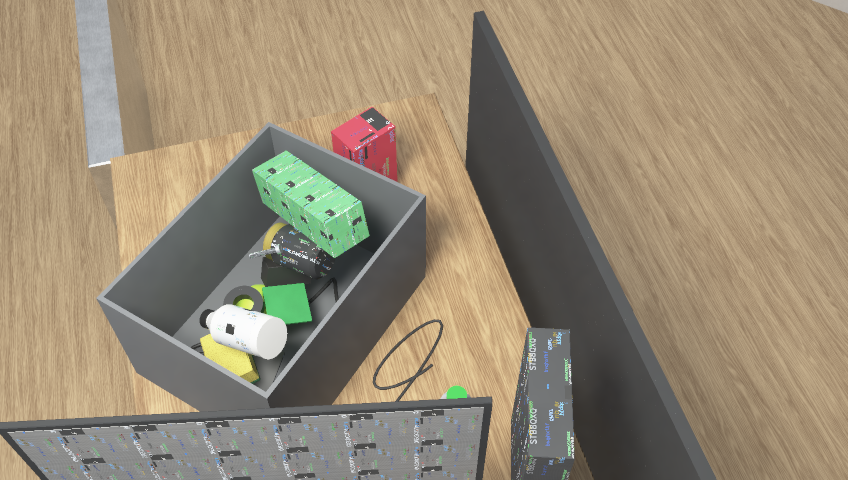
**Question:** Check whether the distance from the camera to the point at column 335, row 267 is below 0.8 meters. Write 1 for yes and 0 for no.
**Answer:** 0

**Question:** Tell me the distance from the viewpoint to the tile at pixel column 287, row 303. I need it in metres.
**Answer:** 1.43 meters.

**Question:** How far back from the lens is the box at pixel column 311, row 203? I need it in metres.
**Answer:** 1.33 meters.

**Question:** Does the bottle at pixel column 246, row 330 fall at a range of less than 2 meters from the camera? Write 1 for yes and 0 for no.
**Answer:** 1

**Question:** How far does the jar at pixel column 297, row 251 lie from the point of view of this shot? I need it in metres.
**Answer:** 1.37 meters.

